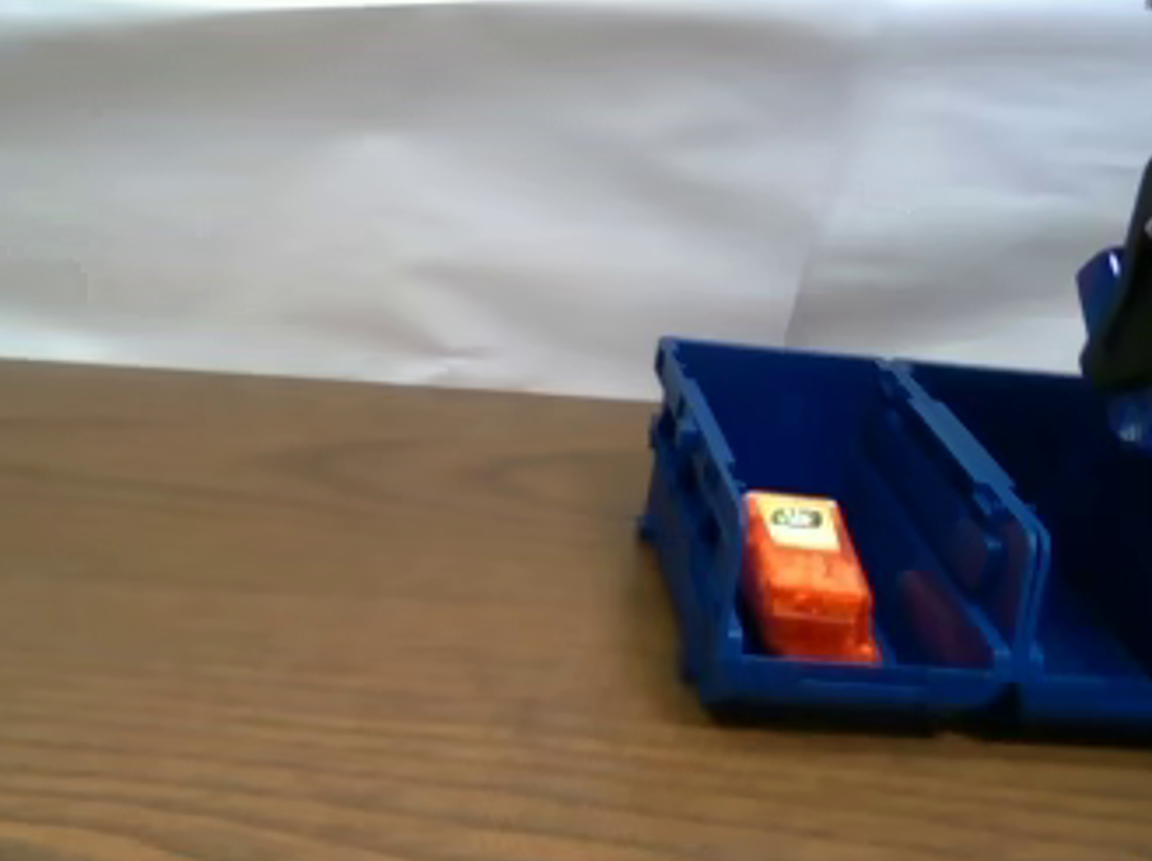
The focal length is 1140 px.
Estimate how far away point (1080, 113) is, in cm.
53.9
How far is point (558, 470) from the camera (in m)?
0.552
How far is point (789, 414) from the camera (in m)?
0.487
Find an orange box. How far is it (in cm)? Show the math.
Position in the image: (807, 586)
Edges: (747, 588), (858, 570)
Apparent size = √((858 − 747)² + (588 − 570)²) = 112 px
Physical size ≈ 4.0 cm
Depth = focal length × physical size ÷ apparent size = 1140 × 4.0 ÷ 112 = 40.7 cm
